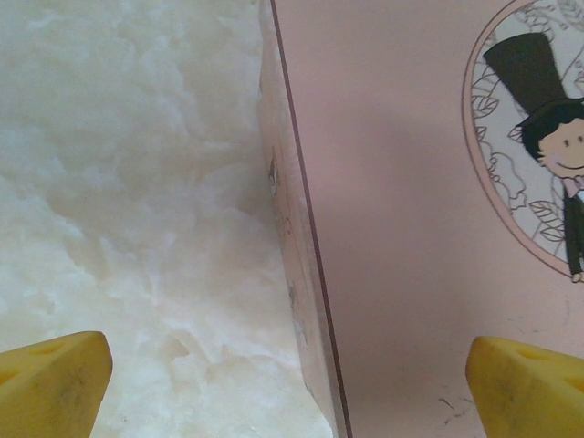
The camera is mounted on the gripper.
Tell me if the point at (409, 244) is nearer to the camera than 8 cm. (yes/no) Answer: no
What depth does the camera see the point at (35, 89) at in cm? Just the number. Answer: 19.0
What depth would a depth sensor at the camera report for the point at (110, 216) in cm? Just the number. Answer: 18.5
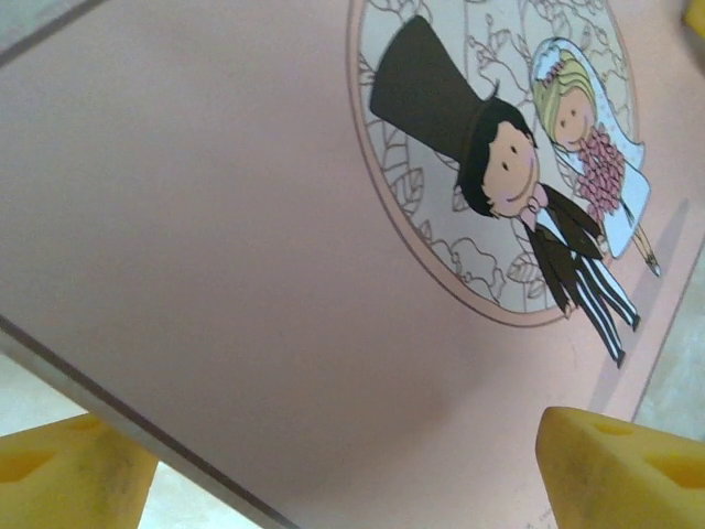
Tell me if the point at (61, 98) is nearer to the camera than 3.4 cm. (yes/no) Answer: no
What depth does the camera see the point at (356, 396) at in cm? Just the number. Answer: 8.7
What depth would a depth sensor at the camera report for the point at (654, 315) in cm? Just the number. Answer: 15.0
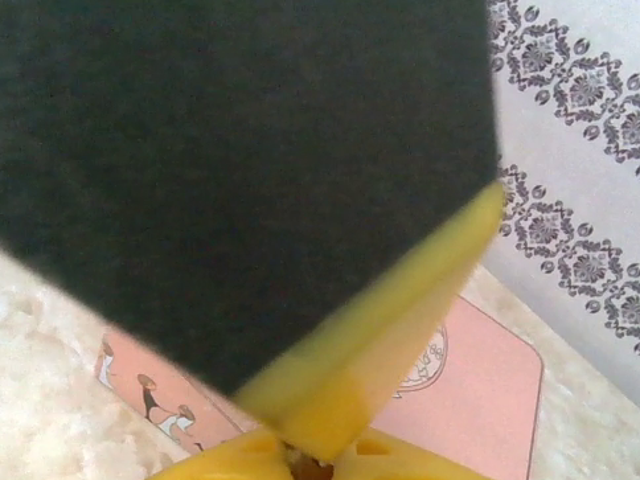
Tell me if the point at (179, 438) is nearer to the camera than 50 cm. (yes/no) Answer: yes
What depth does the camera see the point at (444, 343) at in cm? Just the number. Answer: 33.3
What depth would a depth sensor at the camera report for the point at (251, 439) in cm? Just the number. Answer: 8.2
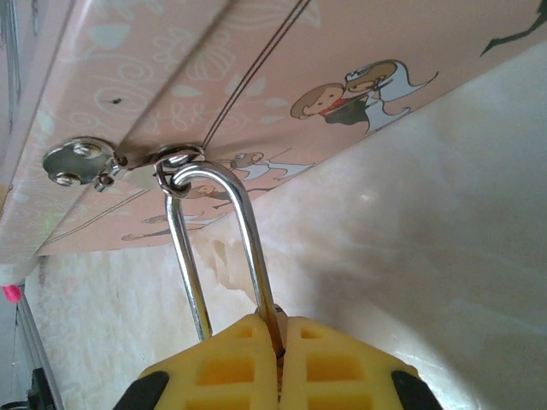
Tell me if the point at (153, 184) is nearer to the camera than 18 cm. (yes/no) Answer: yes
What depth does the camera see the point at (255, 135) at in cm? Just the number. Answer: 8.7
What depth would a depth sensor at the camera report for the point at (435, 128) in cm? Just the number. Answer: 9.4
